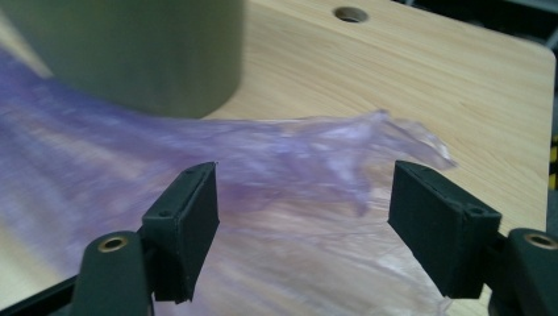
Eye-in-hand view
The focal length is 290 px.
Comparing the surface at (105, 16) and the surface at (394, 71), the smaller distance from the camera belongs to the surface at (105, 16).
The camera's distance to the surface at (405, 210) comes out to 9.2 cm.
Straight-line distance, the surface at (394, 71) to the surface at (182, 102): 22.2 cm.
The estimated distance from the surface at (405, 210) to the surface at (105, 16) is 18.6 cm.
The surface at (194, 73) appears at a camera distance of 22.0 cm.
